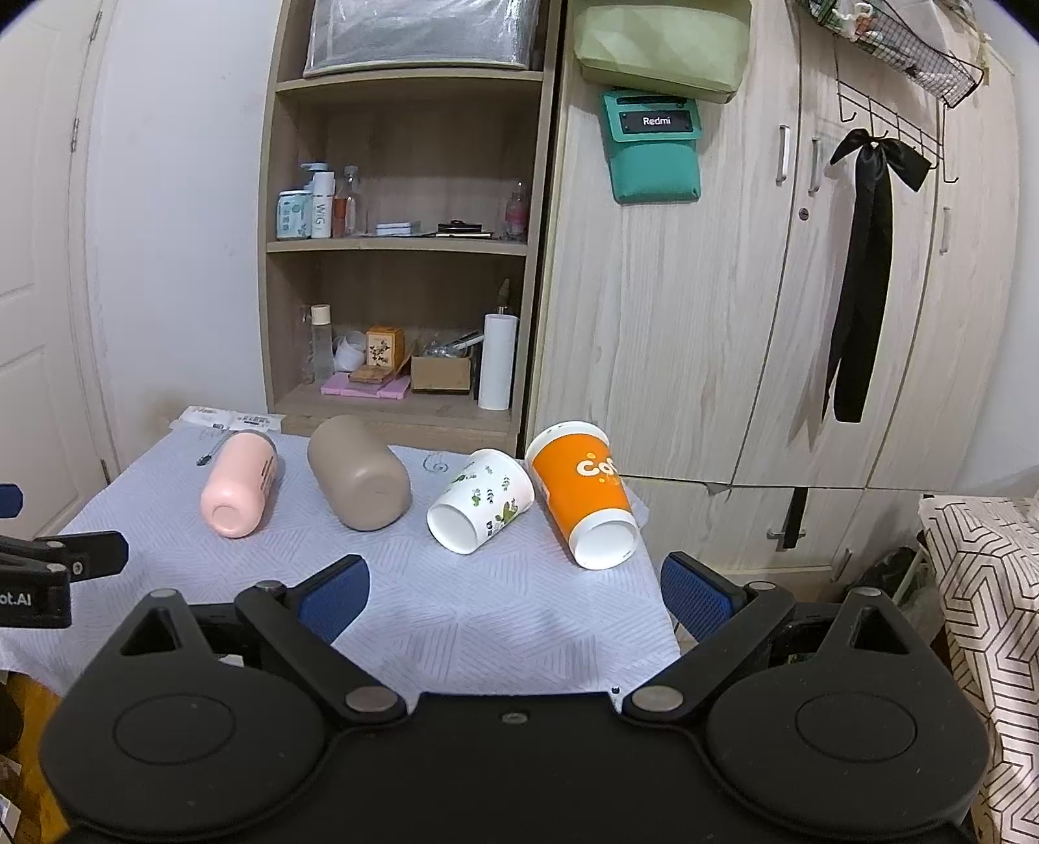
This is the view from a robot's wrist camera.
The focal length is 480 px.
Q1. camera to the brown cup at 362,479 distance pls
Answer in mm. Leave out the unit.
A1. 394

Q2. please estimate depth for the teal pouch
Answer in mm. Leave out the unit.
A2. 548

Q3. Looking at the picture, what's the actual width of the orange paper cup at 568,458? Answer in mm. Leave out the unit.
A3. 69

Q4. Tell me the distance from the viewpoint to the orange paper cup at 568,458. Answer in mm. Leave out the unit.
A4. 450

